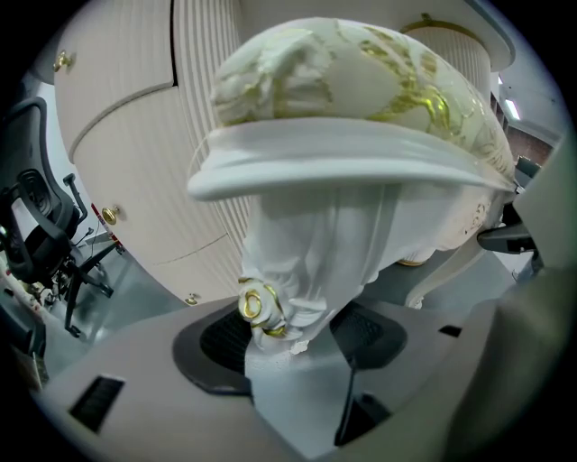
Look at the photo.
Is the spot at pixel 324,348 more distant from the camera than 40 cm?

no

